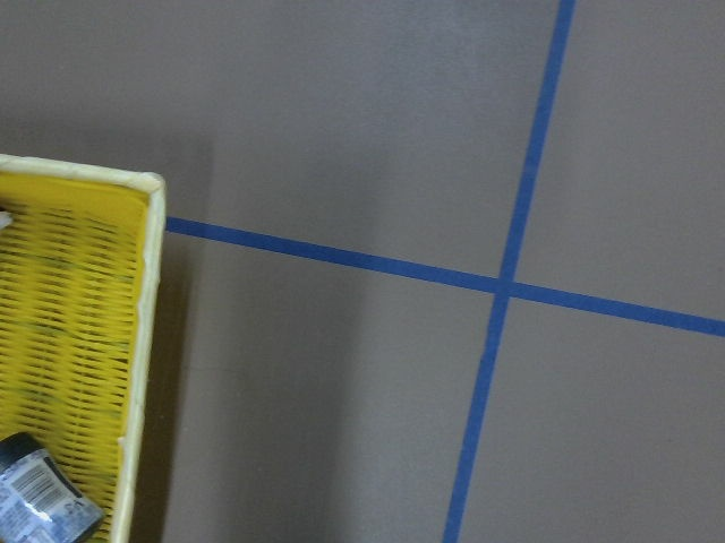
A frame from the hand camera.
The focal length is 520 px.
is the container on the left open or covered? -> Open
How far does the spot at (535, 470) lie from the point of view of this shot in m? Just the number. -> 0.354
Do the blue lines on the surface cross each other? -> Yes, the two blue lines cross.
does the spot at (620, 215) sit further than 0.19 m away from the lens
True or false? -> true
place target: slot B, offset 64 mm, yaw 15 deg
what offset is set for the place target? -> 64 mm
From the spot at (620, 215), how far is the spot at (583, 523) in m? Just the number. -> 0.210
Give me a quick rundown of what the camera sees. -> A grey surface is marked with two blue lines that cross right of centre. On the left is part of a yellow ribbed bin with a pale rim, holding a small cylindrical item with a dark end and a barcode label. A bit of something whitish also shows at the bin's far left edge.
